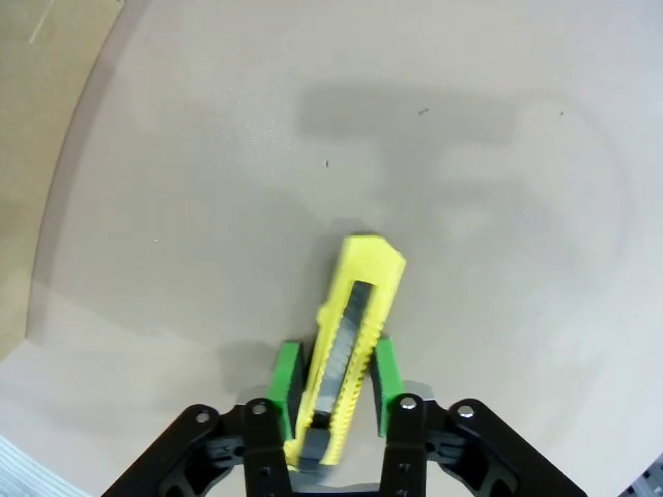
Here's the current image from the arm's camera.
is the surface at (x=237, y=409) nearer to camera compared to the yellow-and-black utility knife seen at (x=361, y=295)
yes
is the counter seen at (x=497, y=207) nearer to camera compared to the surface at (x=542, y=364)
yes
is the surface at (x=222, y=400) nearer to camera compared to the surface at (x=591, y=39)
no
Estimate the camera's range to the surface at (x=541, y=80). In cm, please. Reply in plain English.
Close to 11.9 cm.
Please report the distance between the lens and the surface at (x=315, y=134). In cm, please. Reply in plain English.
Close to 12.7 cm.
Give the depth of the surface at (x=480, y=257) relative to the camera. In cm, please. Reply in plain English.
The surface at (x=480, y=257) sits about 14.5 cm away.
Q: distance between the counter seen at (x=497, y=207) and the yellow-and-black utility knife seen at (x=361, y=295), in cm? Reply in plain English.
About 6.4 cm, straight-line.
